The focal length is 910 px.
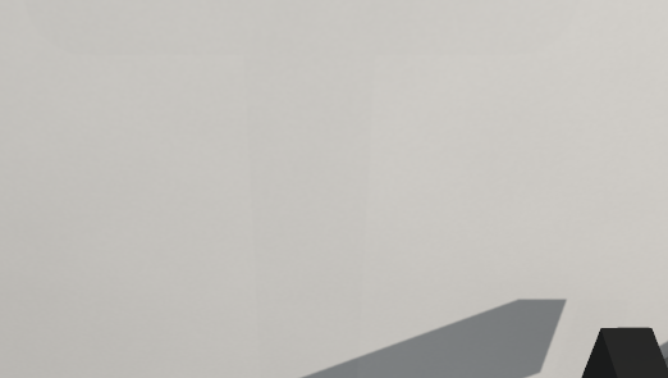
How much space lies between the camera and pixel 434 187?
0.130 meters

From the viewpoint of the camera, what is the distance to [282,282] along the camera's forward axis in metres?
0.143

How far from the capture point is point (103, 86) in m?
0.115

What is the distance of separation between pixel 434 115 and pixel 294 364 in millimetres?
58

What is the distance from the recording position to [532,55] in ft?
0.379

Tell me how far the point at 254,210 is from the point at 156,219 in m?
0.014

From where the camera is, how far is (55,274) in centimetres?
14.0

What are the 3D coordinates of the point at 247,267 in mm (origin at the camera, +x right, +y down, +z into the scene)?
(-13, 12, 140)

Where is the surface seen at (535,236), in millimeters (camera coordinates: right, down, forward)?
(30, 7, 138)

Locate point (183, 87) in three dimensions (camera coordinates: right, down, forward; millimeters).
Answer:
(-19, -13, 116)

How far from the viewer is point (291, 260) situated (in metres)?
0.140

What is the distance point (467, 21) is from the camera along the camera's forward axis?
11.1 centimetres

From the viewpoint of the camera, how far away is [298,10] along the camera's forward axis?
10.9 cm

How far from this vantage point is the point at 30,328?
148 millimetres
